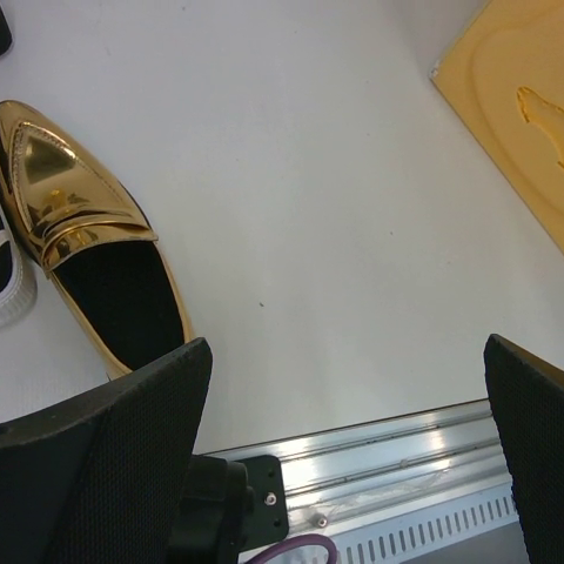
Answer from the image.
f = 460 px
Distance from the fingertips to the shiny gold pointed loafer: 27.2 centimetres.
